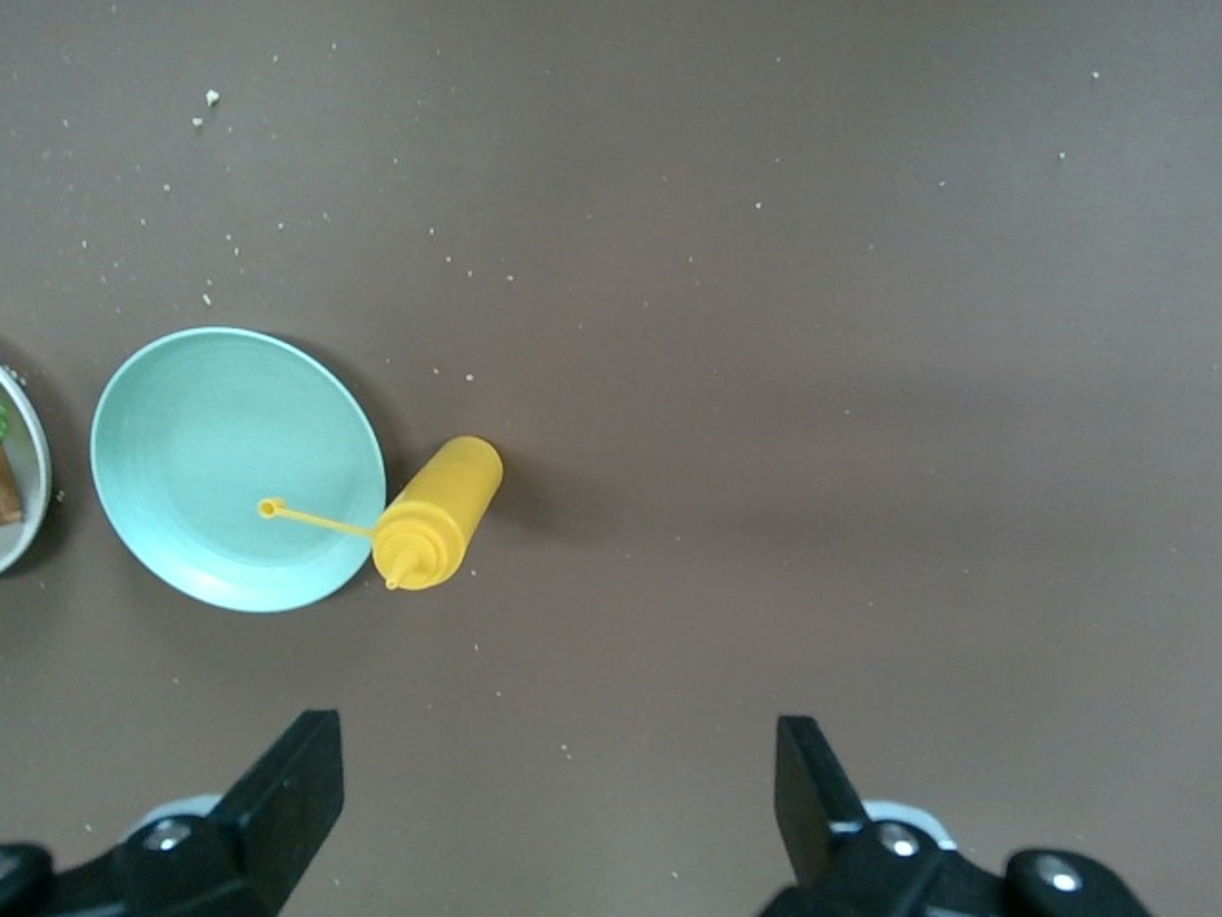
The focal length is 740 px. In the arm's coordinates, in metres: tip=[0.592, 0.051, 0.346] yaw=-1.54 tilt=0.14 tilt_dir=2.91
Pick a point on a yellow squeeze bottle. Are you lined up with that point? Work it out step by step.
Yellow squeeze bottle: pixel (426, 526)
Spot straight below the gripper: (612, 423)
Gap right in the picture ≈ -0.089 m
Gap up in the picture ≈ -0.023 m
Picture right, in the arm's axes = (cos(yaw), sin(yaw)) = (cos(-1.54), sin(-1.54)) = (0.031, -1.000)
Picture up, in the arm's axes = (-sin(yaw), cos(yaw)) = (1.000, 0.031)
Move = gap right × picture right + gap up × picture up = -0.089 × (0.031, -1.000) + (-0.023) × (1.000, 0.031) = (-0.026, 0.088) m
Goal = tip + move = (0.592, 0.051) + (-0.026, 0.088) = (0.566, 0.139) m
Distance to move = √((-0.026)² + 0.088²) = 0.092 m
Lined up (within 0.02 m)? 0.092 ≥ 0.02, so no
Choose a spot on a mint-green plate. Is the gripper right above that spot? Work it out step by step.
Mint-green plate: pixel (218, 421)
Spot straight below the gripper: (612, 423)
Gap right in the picture ≈ -0.268 m
Gap up in the picture ≈ 0.005 m
Picture right, in the arm's axes = (cos(yaw), sin(yaw)) = (cos(-1.54), sin(-1.54)) = (0.031, -1.000)
Picture up, in the arm's axes = (-sin(yaw), cos(yaw)) = (1.000, 0.031)
Move = gap right × picture right + gap up × picture up = -0.268 × (0.031, -1.000) + 0.005 × (1.000, 0.031) = (-0.003, 0.268) m
Goal = tip + move = (0.592, 0.051) + (-0.003, 0.268) = (0.589, 0.319) m
Distance to move = √((-0.003)² + 0.268²) = 0.268 m
Lined up (within 0.02 m)? 0.268 ≥ 0.02, so no
